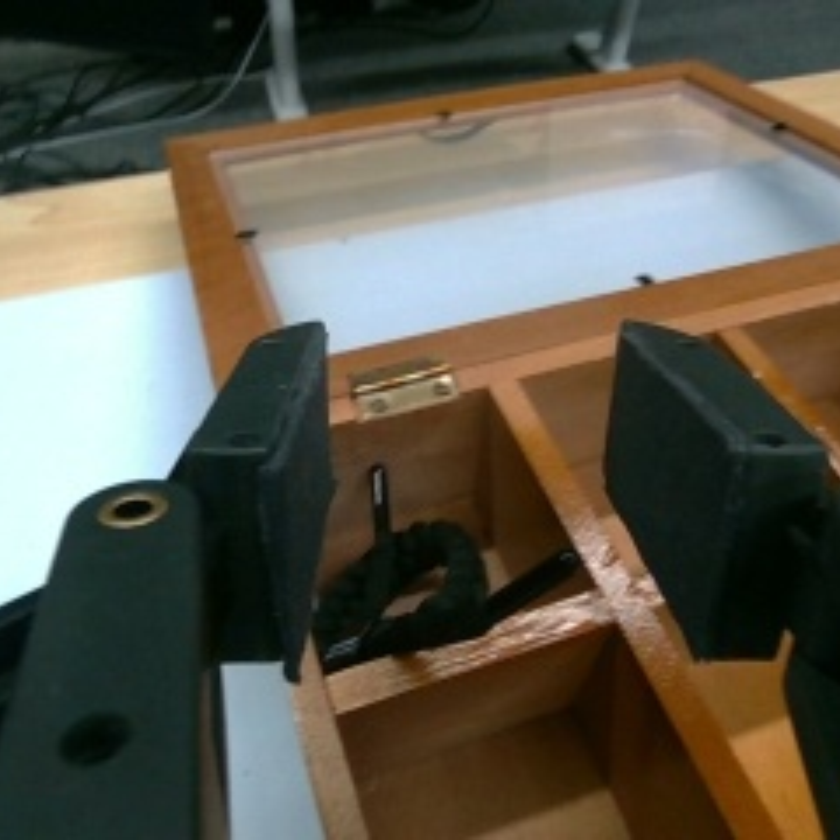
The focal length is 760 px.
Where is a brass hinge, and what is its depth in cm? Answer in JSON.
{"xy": [404, 386], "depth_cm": 18.7}
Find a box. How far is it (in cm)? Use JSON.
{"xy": [470, 225], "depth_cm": 29.5}
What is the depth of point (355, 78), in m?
1.765
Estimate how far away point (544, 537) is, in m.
0.174
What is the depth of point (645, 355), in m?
0.101
